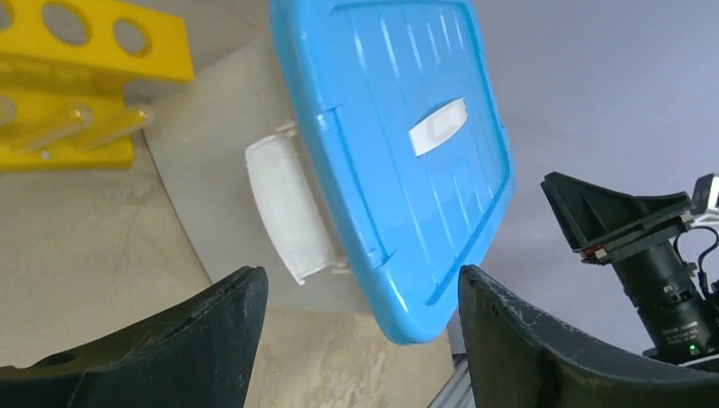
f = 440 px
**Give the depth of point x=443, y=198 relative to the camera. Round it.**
The camera is 34 cm from point x=443, y=198.

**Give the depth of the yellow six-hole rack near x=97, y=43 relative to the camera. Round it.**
The camera is 23 cm from the yellow six-hole rack near x=97, y=43.

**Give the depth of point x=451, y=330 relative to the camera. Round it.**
The camera is 77 cm from point x=451, y=330.

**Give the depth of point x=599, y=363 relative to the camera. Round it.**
The camera is 7 cm from point x=599, y=363.

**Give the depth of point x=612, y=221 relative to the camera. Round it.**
The camera is 40 cm from point x=612, y=221.

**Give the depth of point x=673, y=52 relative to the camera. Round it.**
The camera is 55 cm from point x=673, y=52.

